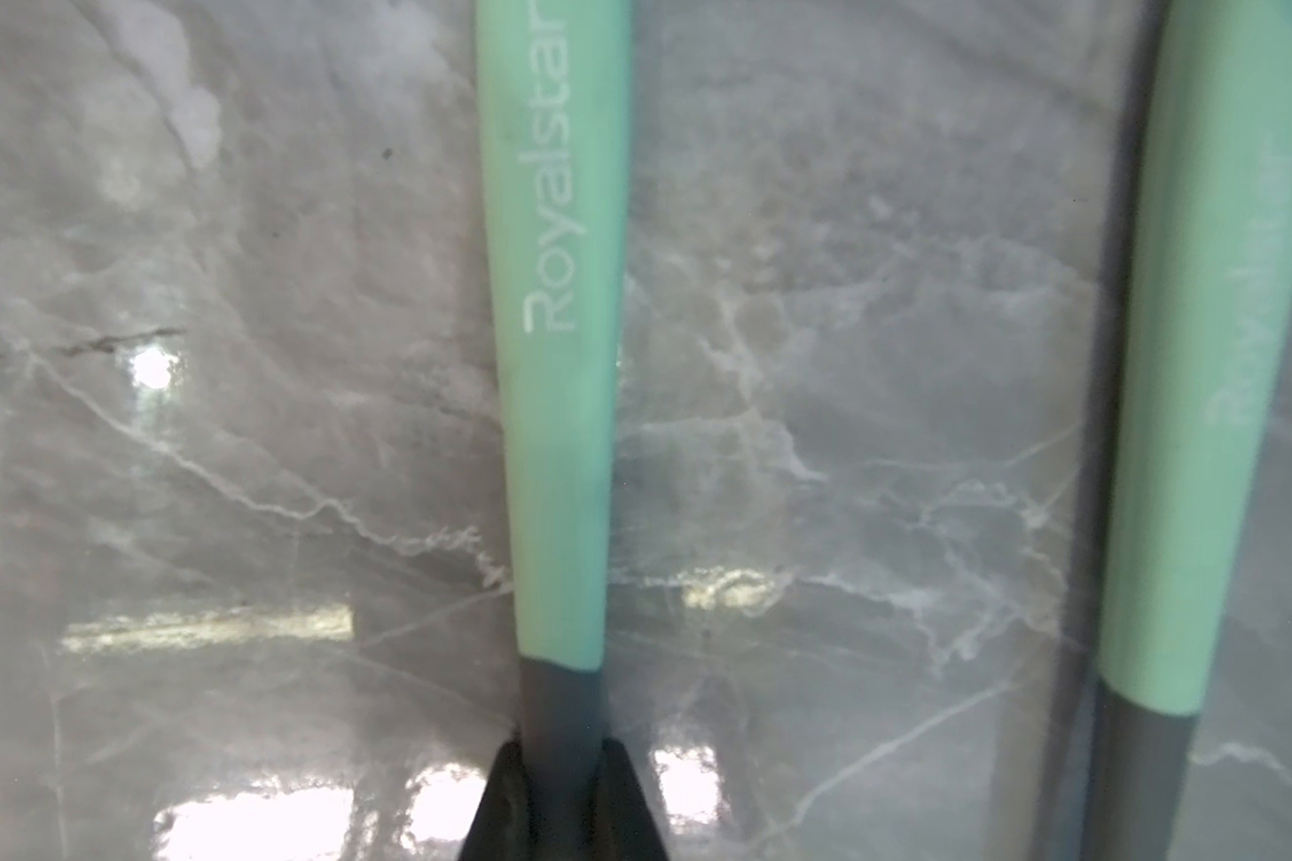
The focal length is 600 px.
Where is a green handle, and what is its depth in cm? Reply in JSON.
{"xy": [554, 43], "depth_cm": 6.9}
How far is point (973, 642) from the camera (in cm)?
10.0
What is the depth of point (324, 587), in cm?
9.0
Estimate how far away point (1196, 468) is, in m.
0.086
